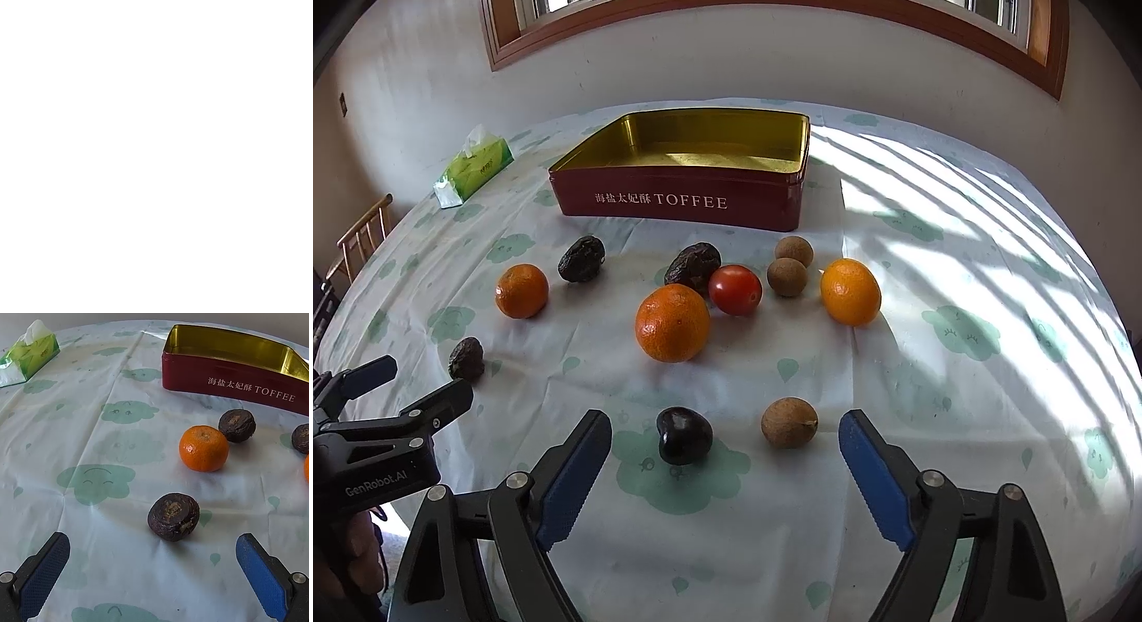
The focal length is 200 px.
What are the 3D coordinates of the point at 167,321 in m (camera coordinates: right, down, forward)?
(0.038, -0.428, 0.486)

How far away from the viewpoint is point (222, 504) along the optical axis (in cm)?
15.5

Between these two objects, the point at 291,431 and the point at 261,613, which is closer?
the point at 261,613

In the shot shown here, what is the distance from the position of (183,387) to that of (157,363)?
97mm

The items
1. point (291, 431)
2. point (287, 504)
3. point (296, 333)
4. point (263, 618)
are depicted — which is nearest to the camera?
point (263, 618)

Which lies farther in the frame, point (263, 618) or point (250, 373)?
point (250, 373)

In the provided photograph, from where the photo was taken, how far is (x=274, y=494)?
0.158 metres

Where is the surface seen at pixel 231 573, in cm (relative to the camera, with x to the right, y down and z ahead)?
(5.4, 7.4, 12.2)

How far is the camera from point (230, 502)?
0.510 feet

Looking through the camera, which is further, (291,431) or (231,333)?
(231,333)

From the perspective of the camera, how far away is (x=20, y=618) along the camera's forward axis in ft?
0.135

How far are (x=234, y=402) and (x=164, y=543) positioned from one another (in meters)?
0.192

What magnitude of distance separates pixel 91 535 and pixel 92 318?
31.45 inches

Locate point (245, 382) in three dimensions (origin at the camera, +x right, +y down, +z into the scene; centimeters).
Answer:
(11.3, -10.6, 21.9)

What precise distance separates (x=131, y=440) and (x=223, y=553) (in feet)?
0.438

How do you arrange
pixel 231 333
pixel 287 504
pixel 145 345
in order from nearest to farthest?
pixel 287 504 → pixel 231 333 → pixel 145 345

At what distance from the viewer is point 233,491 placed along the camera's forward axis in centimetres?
16.1

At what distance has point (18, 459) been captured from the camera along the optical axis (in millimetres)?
192

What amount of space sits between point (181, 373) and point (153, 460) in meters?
0.124

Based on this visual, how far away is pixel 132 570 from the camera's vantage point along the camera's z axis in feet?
0.417

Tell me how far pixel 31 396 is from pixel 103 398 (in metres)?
0.139

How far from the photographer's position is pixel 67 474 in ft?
0.581

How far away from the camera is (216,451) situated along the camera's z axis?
15.5 cm
